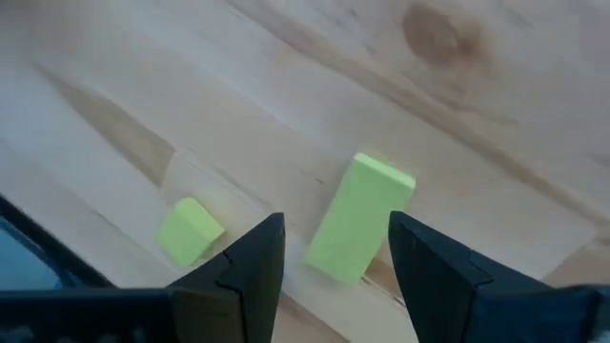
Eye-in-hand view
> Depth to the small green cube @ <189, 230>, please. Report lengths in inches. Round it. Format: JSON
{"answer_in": 7}
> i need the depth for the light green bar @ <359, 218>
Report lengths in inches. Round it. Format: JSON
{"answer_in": 6}
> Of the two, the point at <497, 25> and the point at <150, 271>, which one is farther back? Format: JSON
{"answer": "point at <150, 271>"}
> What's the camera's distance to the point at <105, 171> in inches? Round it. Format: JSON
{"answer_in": 8}
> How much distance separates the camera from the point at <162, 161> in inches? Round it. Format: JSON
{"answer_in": 7}
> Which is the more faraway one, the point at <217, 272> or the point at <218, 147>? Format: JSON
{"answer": "point at <218, 147>"}
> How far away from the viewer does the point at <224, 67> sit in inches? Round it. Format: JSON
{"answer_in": 6}
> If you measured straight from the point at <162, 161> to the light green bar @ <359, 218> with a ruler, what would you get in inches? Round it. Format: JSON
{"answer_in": 5}
